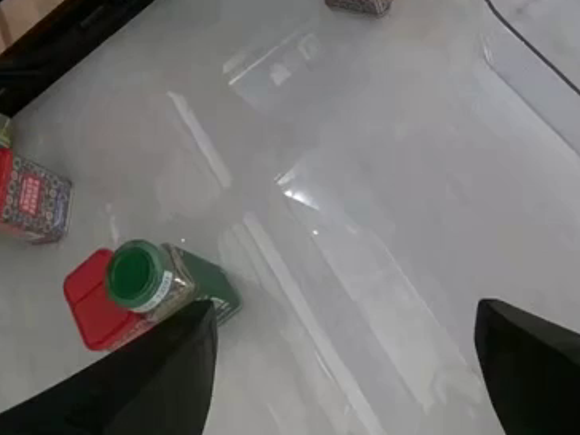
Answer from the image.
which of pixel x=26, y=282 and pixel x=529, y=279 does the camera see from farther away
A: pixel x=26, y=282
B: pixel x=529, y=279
A
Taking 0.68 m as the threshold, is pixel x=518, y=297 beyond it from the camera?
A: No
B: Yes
A
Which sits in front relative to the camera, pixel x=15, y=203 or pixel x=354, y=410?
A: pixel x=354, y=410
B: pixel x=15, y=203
A
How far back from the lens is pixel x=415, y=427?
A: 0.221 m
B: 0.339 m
B
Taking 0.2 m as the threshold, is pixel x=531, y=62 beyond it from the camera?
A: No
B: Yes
B
